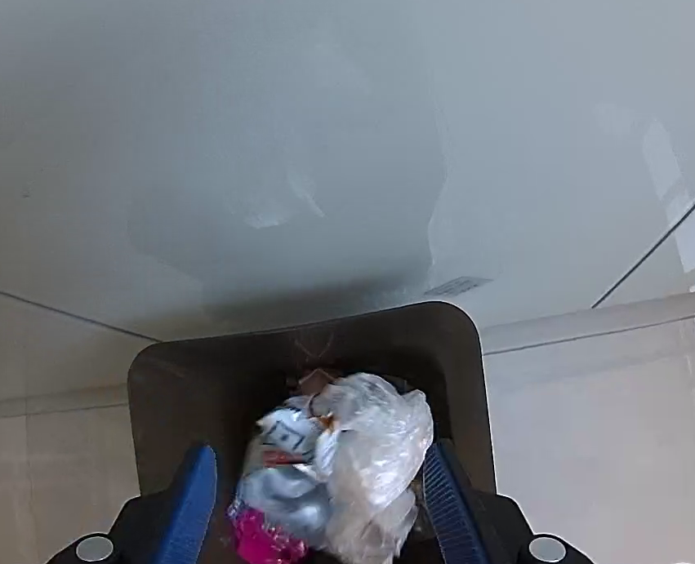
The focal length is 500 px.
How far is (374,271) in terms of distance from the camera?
27.4 cm

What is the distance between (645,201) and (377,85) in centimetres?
16.3

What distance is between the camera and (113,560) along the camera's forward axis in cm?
6.7

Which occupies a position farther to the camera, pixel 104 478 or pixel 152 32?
pixel 104 478

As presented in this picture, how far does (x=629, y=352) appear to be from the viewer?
52.3 cm

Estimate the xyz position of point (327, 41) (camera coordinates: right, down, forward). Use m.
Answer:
(-0.004, -0.056, 0.107)

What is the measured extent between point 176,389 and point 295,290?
0.318 feet

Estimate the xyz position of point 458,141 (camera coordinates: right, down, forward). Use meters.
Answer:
(0.036, -0.046, 0.157)

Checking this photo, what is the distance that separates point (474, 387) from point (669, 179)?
147mm

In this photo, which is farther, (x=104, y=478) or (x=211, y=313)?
(x=104, y=478)

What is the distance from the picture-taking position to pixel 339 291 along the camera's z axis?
0.997 ft

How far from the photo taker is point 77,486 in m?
0.620

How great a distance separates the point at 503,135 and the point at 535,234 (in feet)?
0.343

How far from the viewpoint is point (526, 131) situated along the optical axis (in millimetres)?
153

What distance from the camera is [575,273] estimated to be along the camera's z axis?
0.327 m

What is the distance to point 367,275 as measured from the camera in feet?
0.919

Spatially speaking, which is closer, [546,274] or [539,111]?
[539,111]

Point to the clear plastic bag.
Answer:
(375, 472)
